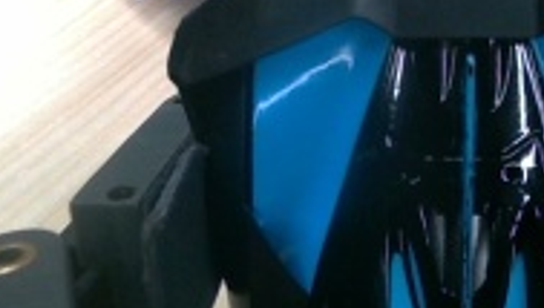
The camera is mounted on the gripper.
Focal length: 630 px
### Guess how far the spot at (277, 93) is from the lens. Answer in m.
0.08

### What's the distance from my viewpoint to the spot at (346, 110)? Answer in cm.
7

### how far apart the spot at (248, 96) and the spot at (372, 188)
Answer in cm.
2

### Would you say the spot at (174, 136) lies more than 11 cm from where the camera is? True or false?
false

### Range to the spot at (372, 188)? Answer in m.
0.07

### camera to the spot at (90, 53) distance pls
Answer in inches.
11

